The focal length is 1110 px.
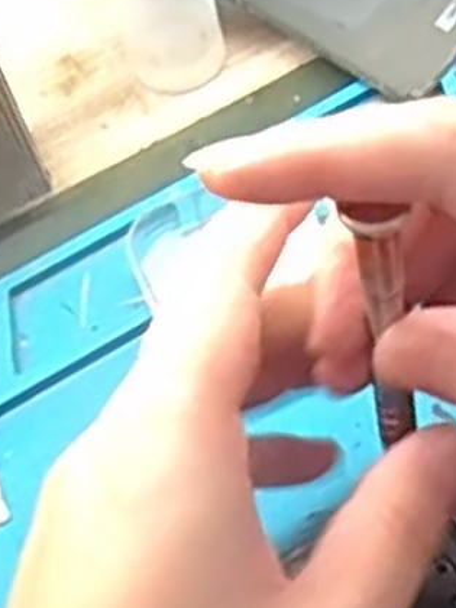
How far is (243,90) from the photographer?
38.9cm

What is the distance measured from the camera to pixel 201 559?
0.651ft

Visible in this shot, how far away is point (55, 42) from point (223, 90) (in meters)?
0.072

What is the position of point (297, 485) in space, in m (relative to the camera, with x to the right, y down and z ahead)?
(0.018, 0.046, 0.281)

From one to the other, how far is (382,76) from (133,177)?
0.091 metres

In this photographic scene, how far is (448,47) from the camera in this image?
0.375 m

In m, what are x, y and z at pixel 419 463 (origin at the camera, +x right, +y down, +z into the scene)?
(0.040, 0.033, 0.228)

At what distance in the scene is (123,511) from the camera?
0.203 meters

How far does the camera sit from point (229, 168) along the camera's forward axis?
0.662ft

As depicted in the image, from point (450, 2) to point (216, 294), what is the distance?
8.05 inches

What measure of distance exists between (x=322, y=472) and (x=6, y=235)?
14.8 centimetres

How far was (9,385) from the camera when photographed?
1.111ft

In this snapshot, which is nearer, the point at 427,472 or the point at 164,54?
the point at 427,472

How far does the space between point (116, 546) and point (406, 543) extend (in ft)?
0.187

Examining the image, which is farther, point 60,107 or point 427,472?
point 60,107

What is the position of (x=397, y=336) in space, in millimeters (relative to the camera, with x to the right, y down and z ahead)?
(35, 7, 226)

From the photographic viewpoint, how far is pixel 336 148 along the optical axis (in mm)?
195

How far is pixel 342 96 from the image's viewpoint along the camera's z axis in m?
0.378

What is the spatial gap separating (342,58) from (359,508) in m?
0.201

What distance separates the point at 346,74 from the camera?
14.99 inches
